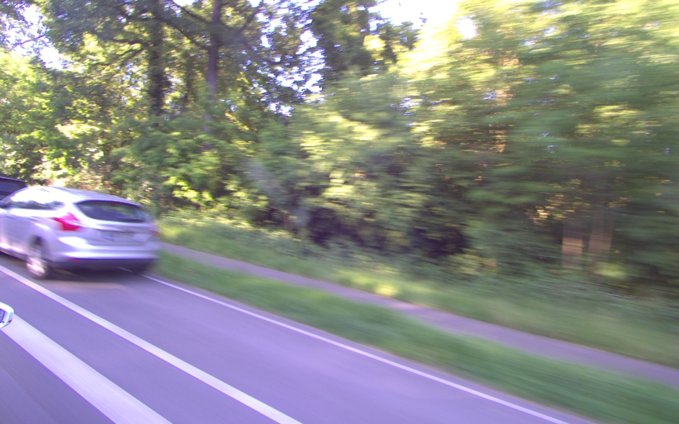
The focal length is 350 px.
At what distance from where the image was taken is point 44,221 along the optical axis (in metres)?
5.50

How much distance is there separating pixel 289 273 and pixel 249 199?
4.96 meters

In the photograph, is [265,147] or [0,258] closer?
[0,258]

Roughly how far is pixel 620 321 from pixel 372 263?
6.37m

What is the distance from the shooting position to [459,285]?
32.2 feet

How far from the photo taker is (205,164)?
1448cm

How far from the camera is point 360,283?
9.11m

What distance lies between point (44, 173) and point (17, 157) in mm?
2622

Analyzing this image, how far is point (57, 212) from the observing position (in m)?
5.57

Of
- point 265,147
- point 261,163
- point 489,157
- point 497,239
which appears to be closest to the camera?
point 497,239

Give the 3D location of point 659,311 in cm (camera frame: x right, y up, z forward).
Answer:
(699, -191, 767)

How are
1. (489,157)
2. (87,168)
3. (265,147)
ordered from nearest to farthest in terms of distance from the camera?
(489,157), (265,147), (87,168)

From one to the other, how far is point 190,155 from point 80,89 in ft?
26.4

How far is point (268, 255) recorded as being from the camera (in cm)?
1148

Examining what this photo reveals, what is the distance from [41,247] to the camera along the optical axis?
5.45m

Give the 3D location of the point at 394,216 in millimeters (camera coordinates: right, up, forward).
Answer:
(1578, 156, 10337)

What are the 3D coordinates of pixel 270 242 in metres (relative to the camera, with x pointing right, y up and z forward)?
(-2.52, -0.72, 12.39)

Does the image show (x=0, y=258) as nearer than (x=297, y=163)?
Yes

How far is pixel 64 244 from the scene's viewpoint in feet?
17.4

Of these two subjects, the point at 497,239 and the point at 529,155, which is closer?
the point at 529,155

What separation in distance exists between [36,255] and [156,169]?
38.6ft

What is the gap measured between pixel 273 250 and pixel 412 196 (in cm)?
593

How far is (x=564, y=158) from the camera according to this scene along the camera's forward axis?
265 inches
